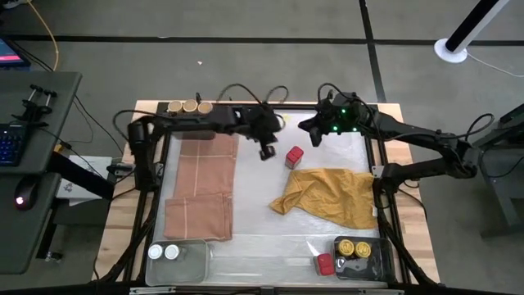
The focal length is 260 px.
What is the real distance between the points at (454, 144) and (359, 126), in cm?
23.2
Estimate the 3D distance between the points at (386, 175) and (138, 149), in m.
0.797
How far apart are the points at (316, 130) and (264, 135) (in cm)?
17.4
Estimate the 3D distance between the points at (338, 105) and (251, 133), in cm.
28.0
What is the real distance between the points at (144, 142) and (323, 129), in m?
0.530
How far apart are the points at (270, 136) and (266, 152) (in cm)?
7.3
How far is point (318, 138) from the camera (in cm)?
79.7
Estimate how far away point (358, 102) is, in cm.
70.9
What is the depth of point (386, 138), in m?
0.742
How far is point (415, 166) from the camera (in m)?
0.831
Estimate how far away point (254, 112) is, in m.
0.769
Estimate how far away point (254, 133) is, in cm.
84.2
